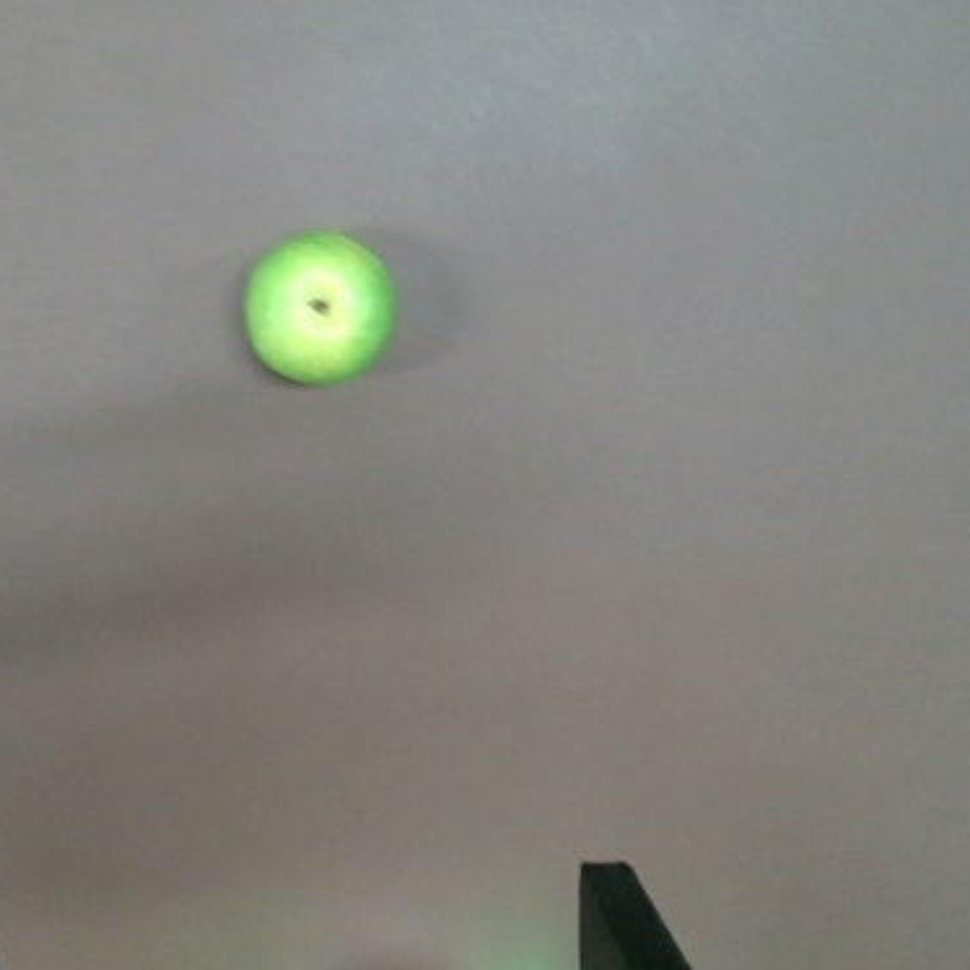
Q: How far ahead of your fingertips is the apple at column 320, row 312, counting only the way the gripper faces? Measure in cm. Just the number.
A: 36.2
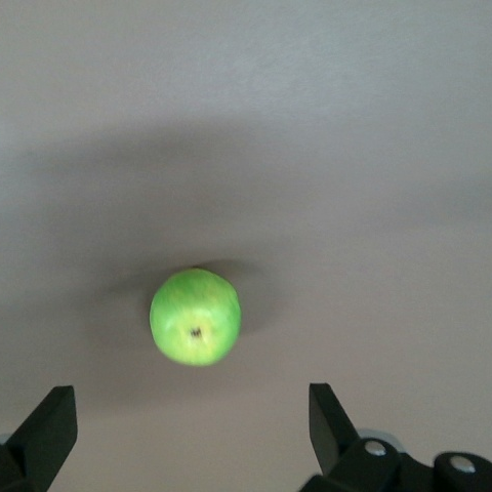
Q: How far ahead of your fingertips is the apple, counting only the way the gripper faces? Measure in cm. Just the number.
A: 15.0
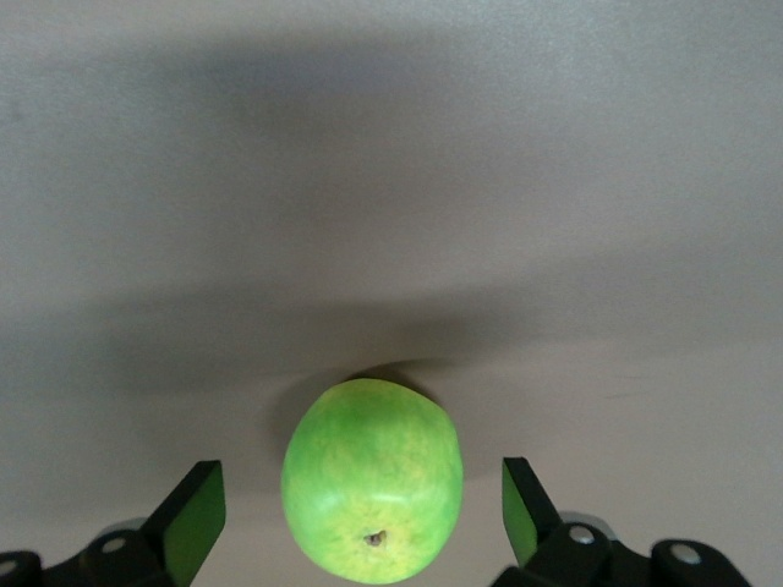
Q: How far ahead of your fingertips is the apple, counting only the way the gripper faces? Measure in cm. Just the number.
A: 1.0
